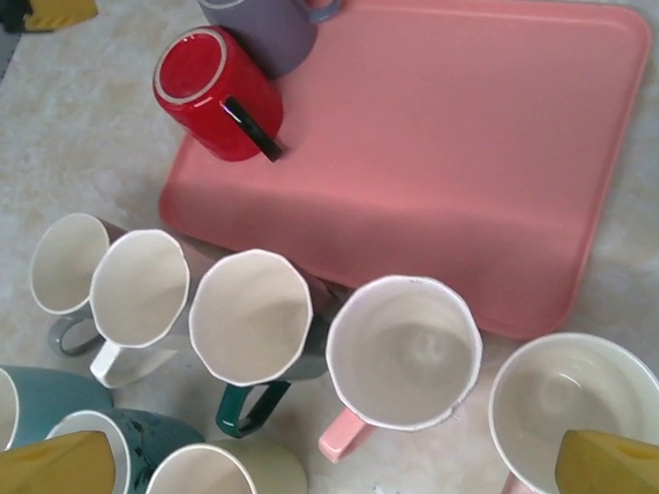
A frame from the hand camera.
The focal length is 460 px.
Input: Sweeping right in the camera image, does the gripper travel away from or toward the purple mug at (275,29)?
Output: Away from.
Input: Cropping away the half of the image with the red mug at (210,87), which half would be kept, left or right?
Output: Right.
Input: Seen from the wrist camera, if the red mug at (210,87) were carried over to a box held by the gripper, which way would the red mug at (210,87) move, right or left?
Output: Right.
Input: If the camera had to dodge the pink tray at (454,127), which way should it dodge, right or left?
Output: Left.
